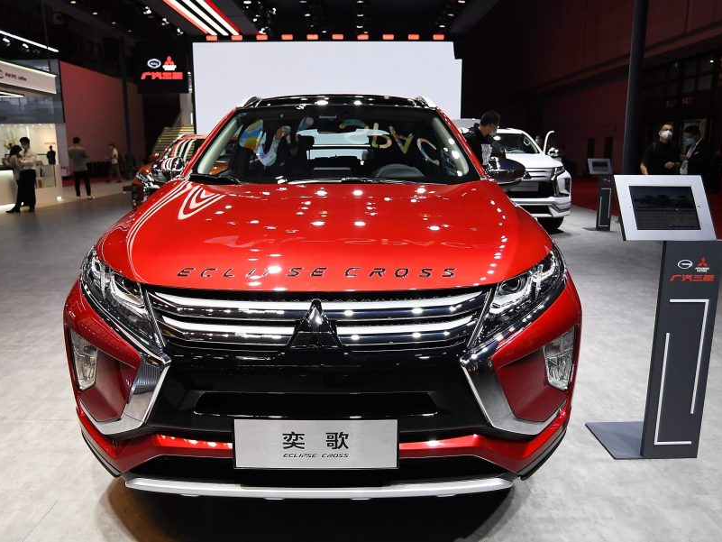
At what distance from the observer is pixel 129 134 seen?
2310 centimetres

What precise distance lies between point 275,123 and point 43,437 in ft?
5.67

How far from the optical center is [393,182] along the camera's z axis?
2.40 meters

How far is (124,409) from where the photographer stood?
4.89 feet

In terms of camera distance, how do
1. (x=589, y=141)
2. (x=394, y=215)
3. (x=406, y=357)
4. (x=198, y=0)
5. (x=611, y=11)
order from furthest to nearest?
(x=589, y=141) → (x=611, y=11) → (x=198, y=0) → (x=394, y=215) → (x=406, y=357)

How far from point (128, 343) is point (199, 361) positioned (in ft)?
0.71

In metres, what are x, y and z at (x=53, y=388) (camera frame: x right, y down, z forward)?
(-1.56, 0.59, 2.95)

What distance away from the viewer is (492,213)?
196cm

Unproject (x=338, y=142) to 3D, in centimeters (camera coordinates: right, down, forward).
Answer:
(-11, -61, 278)

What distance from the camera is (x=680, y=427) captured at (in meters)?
2.31

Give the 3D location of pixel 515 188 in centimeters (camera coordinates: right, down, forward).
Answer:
(195, -105, 747)

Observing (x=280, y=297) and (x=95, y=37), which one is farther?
(x=95, y=37)

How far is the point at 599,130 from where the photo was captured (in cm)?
2395

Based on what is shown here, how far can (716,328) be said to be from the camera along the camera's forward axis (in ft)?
13.0

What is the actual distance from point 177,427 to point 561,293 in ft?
3.64

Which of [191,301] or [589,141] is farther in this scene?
[589,141]

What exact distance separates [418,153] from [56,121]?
23.9 meters

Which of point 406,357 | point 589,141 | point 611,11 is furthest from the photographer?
point 589,141

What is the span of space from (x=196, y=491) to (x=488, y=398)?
773mm

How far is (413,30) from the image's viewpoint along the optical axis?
2516 cm

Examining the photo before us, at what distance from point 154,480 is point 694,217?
1978 millimetres

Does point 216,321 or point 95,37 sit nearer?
point 216,321

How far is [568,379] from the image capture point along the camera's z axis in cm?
168
